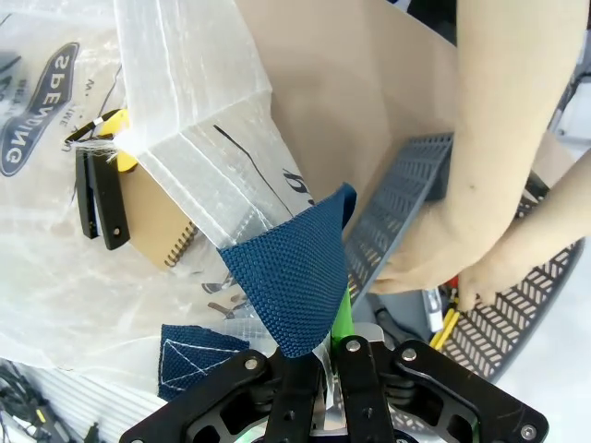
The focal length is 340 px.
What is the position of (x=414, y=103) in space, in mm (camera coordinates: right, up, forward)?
(141, 145, 349)

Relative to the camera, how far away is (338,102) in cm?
34.9

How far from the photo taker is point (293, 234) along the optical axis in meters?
0.10

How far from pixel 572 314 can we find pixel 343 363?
0.59 metres

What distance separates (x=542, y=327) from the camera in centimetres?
42.8

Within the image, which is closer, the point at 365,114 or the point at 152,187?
the point at 152,187

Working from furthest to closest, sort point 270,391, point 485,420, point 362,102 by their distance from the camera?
point 362,102 → point 270,391 → point 485,420

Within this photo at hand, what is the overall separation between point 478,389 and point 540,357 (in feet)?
1.84

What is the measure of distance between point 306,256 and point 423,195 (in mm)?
162

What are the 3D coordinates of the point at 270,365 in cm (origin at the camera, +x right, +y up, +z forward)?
(-0.6, -4.2, 9.9)

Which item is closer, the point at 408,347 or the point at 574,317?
the point at 408,347

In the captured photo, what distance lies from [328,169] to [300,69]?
0.12m

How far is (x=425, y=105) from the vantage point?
1.143 feet

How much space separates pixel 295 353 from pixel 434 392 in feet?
0.14

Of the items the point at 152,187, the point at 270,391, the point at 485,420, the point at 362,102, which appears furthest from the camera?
the point at 362,102

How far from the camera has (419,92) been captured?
1.133 feet

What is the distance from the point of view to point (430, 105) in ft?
1.14

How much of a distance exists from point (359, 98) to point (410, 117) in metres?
0.06

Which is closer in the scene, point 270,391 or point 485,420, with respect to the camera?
point 485,420

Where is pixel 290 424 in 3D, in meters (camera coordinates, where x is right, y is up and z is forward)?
(0.000, -0.047, 0.073)

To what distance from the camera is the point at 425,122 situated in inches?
13.90

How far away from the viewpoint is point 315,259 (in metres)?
0.10

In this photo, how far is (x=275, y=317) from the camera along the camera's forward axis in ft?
0.31
